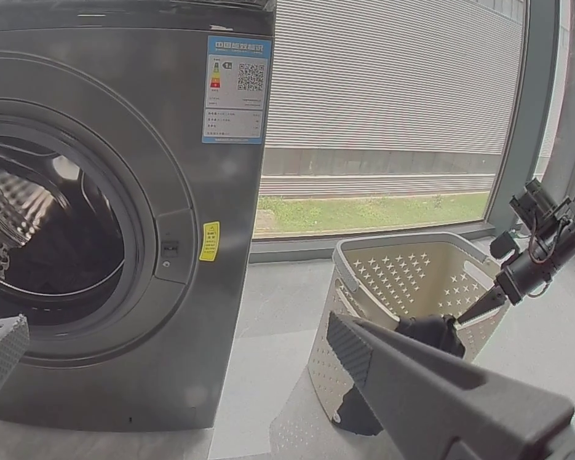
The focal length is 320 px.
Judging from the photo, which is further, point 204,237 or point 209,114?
point 204,237

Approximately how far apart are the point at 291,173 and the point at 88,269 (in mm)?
807

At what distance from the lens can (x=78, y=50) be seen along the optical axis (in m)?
0.218

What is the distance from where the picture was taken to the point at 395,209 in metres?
1.431

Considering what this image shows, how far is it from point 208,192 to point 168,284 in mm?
141

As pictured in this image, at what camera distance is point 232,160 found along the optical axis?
33.9 cm

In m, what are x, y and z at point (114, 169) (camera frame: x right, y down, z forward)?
(-0.181, -0.061, 0.301)

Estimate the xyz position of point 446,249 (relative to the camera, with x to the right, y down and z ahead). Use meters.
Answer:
(0.406, 0.061, 0.838)

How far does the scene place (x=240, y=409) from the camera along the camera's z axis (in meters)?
0.698

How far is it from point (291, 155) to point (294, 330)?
0.558m

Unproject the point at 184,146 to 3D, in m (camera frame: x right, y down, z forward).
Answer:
(-0.104, -0.085, 0.310)

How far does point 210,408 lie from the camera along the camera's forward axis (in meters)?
0.580

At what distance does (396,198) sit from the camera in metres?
1.404

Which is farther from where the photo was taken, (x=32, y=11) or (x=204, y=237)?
(x=204, y=237)

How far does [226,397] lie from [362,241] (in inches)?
18.12

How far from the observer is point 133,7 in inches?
8.56

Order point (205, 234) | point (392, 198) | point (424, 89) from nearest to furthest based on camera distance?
point (205, 234)
point (424, 89)
point (392, 198)

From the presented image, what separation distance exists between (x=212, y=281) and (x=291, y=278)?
76.8 centimetres

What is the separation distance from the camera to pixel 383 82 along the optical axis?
1078 mm

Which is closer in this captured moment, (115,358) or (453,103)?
(115,358)

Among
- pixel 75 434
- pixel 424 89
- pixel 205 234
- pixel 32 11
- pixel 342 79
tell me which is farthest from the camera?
pixel 424 89

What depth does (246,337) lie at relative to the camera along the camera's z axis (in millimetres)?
890

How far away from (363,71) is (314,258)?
2.309 ft
